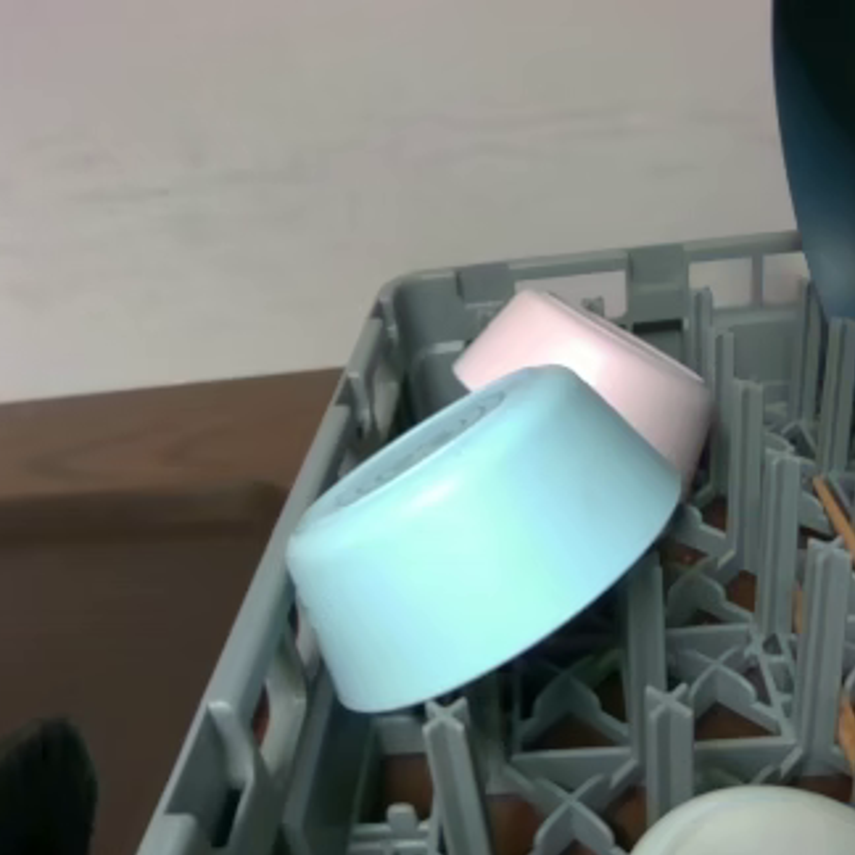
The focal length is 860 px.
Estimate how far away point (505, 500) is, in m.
0.207
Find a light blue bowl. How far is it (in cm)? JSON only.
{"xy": [486, 526], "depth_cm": 20.6}
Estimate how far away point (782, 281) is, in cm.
48.3
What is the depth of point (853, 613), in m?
0.330
